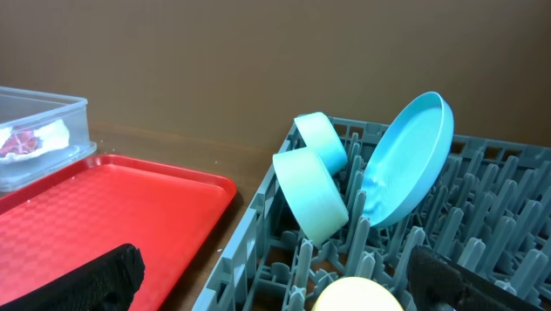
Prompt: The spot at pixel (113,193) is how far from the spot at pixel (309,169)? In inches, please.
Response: Measured in 3D, the distance from the spot at pixel (309,169) to the spot at pixel (113,193) is 12.9 inches.

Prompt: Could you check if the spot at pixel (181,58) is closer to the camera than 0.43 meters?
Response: no

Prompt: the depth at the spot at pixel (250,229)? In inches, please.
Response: Measured from the camera, the spot at pixel (250,229) is 10.2 inches away.

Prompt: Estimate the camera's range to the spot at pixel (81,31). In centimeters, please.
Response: Along the camera's viewing axis, the spot at pixel (81,31) is 63.6 centimeters out.

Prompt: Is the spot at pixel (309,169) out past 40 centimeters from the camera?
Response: no

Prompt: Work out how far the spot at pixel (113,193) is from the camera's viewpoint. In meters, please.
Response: The spot at pixel (113,193) sits 0.441 meters from the camera.

